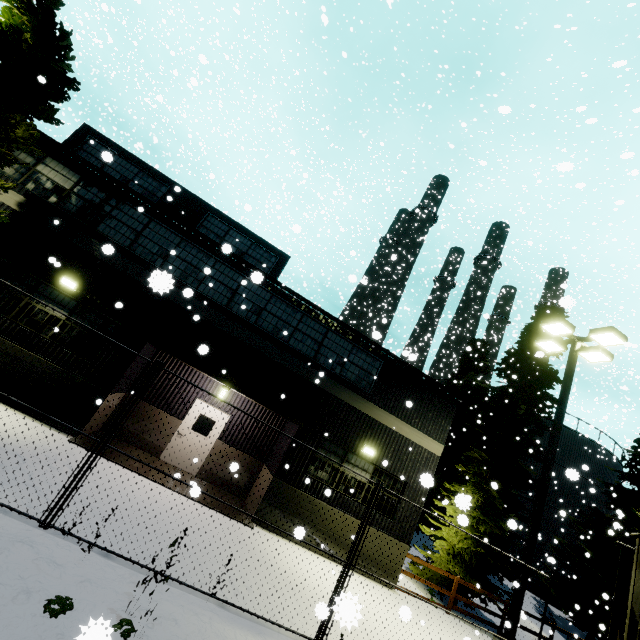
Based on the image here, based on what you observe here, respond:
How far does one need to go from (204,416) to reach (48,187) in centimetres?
973

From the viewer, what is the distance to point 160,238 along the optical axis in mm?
11688

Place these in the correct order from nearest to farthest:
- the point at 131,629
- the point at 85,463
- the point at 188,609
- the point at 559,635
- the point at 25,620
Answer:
the point at 25,620, the point at 131,629, the point at 188,609, the point at 85,463, the point at 559,635

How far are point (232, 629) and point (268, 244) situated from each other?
1397cm

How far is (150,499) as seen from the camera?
8367mm

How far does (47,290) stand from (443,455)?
23872 mm

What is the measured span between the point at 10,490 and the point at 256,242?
12504mm

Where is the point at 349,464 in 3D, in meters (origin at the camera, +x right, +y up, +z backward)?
(1.12, -5.51, -12.20)

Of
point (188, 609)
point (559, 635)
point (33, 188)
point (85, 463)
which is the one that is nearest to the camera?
point (188, 609)

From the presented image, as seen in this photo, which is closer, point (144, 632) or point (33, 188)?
point (144, 632)

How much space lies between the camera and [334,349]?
42.4 ft

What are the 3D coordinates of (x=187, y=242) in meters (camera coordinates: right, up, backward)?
(-4.95, 2.90, -11.96)

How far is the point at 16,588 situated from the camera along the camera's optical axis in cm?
397

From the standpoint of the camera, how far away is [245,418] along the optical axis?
13.1 metres

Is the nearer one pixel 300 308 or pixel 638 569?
pixel 638 569

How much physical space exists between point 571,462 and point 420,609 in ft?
68.9

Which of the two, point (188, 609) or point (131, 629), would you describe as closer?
point (131, 629)

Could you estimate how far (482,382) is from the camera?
27.6 meters

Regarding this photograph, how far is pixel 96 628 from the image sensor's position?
957 millimetres

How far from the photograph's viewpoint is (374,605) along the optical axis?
30.9 ft

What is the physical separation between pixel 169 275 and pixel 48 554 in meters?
5.34

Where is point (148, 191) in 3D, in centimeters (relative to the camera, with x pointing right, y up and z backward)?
(-796, 596, -1485)

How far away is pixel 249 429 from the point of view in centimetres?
1309
